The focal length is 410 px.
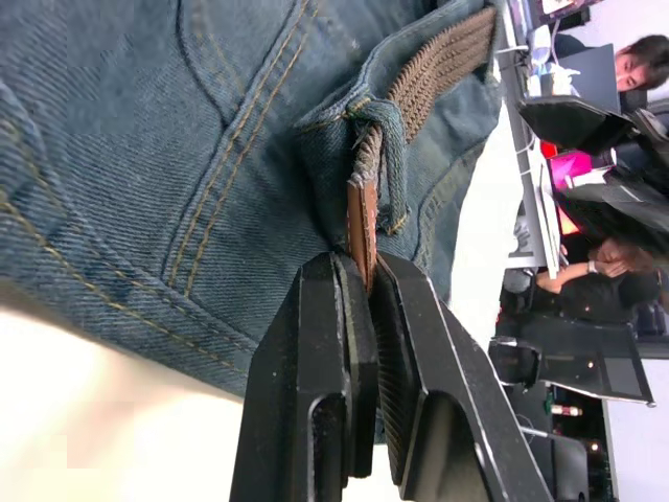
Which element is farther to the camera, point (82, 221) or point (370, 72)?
point (370, 72)

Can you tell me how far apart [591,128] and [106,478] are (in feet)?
0.898

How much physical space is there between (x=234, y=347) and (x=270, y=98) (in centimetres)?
7.9

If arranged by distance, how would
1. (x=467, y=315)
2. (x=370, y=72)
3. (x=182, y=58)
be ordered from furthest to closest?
(x=467, y=315) → (x=370, y=72) → (x=182, y=58)

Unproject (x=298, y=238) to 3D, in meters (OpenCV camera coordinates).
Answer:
(-0.011, -0.003, 0.136)

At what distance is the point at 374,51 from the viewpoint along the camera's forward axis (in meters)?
0.167

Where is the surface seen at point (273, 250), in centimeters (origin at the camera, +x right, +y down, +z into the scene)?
(-1.9, 0.0, 12.8)

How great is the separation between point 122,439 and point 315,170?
93 mm

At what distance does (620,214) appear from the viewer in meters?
0.190

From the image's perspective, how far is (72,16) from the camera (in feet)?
0.297

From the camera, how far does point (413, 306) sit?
0.229ft

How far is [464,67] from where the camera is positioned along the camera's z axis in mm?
221

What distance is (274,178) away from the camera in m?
0.129

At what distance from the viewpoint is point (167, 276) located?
0.102 meters

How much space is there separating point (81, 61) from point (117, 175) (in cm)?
2.6

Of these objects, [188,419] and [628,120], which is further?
[628,120]

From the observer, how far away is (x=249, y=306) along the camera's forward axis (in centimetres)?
12.2

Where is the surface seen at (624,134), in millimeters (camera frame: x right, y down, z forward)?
(160, -63, 224)

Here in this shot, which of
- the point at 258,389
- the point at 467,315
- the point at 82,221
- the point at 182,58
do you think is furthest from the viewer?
the point at 467,315

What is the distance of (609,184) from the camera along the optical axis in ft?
0.664

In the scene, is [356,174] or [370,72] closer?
[356,174]

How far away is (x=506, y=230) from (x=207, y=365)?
42.3 centimetres

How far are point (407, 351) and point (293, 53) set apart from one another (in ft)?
0.408
